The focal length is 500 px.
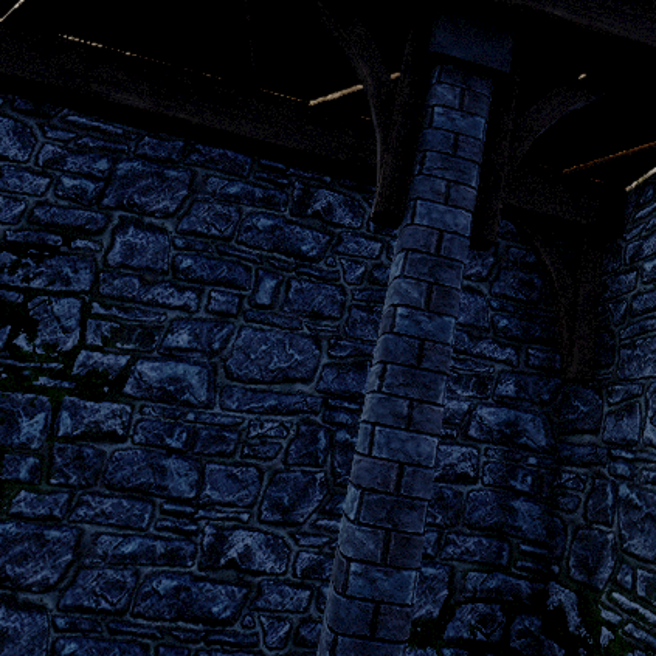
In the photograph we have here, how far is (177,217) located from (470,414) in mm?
3777

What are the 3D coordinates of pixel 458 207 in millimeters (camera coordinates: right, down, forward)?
(724, -670, 2646)

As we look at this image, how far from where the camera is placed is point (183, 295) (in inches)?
208

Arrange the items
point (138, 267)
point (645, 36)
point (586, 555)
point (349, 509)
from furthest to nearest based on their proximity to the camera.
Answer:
point (138, 267) > point (586, 555) > point (645, 36) > point (349, 509)

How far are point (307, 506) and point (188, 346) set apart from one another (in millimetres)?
1985

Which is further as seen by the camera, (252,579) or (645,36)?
(252,579)

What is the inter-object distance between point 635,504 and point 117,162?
19.7ft

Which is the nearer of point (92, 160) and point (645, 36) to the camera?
point (645, 36)

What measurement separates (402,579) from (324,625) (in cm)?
45

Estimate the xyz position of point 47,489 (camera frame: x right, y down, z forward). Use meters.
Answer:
(-2.52, 1.45, 4.89)

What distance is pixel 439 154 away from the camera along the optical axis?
270 centimetres

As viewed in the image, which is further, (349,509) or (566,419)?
(566,419)

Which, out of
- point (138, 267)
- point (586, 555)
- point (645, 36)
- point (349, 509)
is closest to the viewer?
point (349, 509)

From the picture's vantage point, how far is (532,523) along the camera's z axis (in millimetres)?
4983

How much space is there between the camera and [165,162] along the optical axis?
18.2 ft

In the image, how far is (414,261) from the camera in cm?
258

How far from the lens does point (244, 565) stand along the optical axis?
4.87 meters

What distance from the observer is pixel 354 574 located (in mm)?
2304

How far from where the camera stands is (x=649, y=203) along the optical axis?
4.54 meters

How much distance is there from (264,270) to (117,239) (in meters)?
1.52

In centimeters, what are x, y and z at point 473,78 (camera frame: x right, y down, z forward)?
(87, -149, 281)

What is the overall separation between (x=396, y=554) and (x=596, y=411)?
134 inches

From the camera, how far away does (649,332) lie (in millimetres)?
4206
